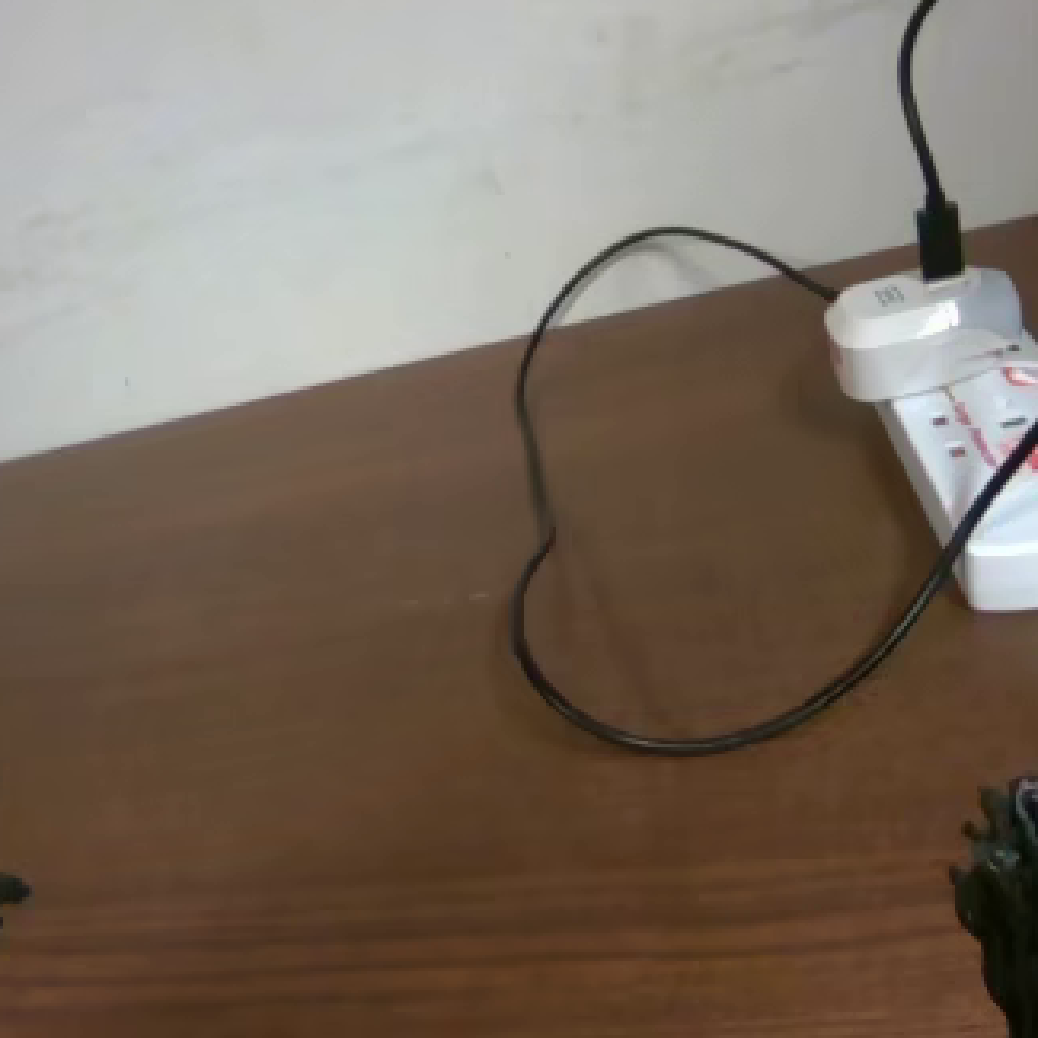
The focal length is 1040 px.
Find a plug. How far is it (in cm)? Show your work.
Pixel: (924, 333)
Edges: (834, 350), (1020, 307)
Size in pixels = √((1020 - 834)² + (350 - 307)²) = 191 px
True size ≈ 6.9 cm
Depth = focal length · true size / size in pixels = 1040 · 6.9 / 191 = 37.6 cm
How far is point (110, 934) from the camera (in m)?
0.320
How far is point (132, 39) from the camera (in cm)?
56.0
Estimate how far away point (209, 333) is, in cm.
64.0
